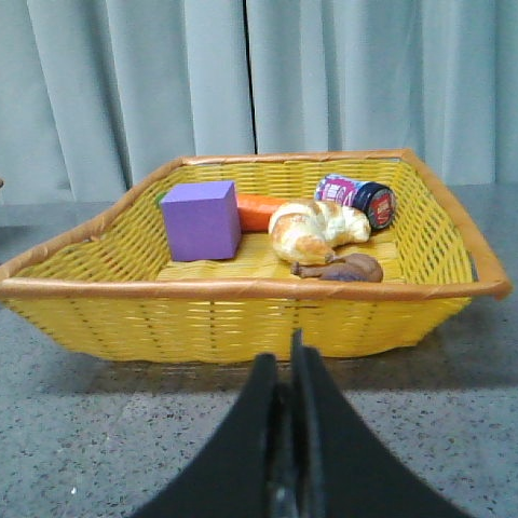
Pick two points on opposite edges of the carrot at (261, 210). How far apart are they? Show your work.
Real span: about 3.6 cm
Edge pixels: (261, 195), (261, 230)
Apparent span = 230 - 195 = 35 px
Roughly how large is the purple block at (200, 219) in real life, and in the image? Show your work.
Real span: about 7.6 cm
Edge pixels: (198, 182), (203, 258)
Apparent span = sqrt((203 - 198)^2 + (258 - 182)^2) = 76 px
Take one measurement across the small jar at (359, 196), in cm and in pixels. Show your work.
Real span: about 8.4 cm
Edge pixels: (323, 178), (394, 215)
Apparent span = sqrt((394 - 323)^2 + (215 - 178)^2) = 80 px
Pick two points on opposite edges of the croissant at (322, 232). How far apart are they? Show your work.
Real span: about 9.6 cm
Edge pixels: (269, 232), (369, 232)
Apparent span = 369 - 269 = 100 px
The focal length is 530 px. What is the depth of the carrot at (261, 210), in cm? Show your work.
Distance from the camera = focal length * real span / apparent span = 530 * 3.6 / 35 = 54.5 cm
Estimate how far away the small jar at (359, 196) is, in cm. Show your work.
Distance from the camera = focal length * real span / apparent span = 530 * 8.4 / 80 = 55.6 cm
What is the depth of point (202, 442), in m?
0.27
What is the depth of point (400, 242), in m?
0.49
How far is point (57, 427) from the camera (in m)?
0.29
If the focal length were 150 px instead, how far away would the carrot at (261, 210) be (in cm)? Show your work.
Distance from the camera = focal length * real span / apparent span = 150 * 3.6 / 35 = 15.4 cm
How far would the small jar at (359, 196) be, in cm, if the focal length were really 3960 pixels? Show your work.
Distance from the camera = focal length * real span / apparent span = 3960 * 8.4 / 80 = 415.8 cm
